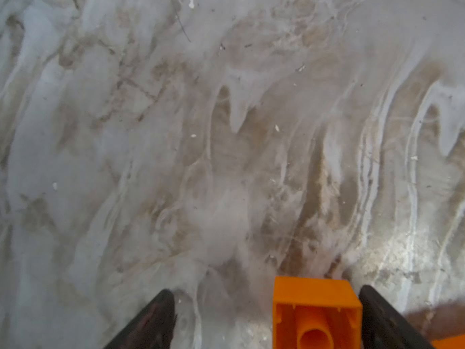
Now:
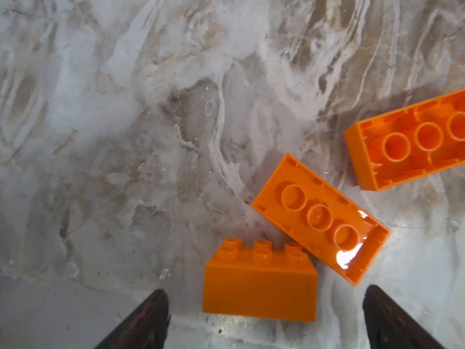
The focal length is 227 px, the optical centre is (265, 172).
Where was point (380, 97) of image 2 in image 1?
[393, 313]
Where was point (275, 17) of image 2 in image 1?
[257, 212]
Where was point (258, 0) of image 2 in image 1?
[235, 192]
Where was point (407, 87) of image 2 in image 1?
[429, 300]
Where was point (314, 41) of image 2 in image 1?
[306, 242]
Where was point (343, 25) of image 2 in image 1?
[343, 221]
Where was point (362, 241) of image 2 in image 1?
out of view
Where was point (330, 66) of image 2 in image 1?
[328, 274]
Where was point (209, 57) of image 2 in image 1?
[180, 263]
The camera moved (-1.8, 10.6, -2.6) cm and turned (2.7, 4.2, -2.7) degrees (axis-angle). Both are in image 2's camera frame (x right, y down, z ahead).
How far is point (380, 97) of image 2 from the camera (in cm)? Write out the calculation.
In image 1: (393, 313)
Lens distortion: small, but non-square pixels can throw off triangulation
Depth: about 12.9 cm
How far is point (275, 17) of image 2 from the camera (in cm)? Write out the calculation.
In image 1: (257, 212)
Lens distortion: small, but non-square pixels can throw off triangulation
Depth: about 13.1 cm
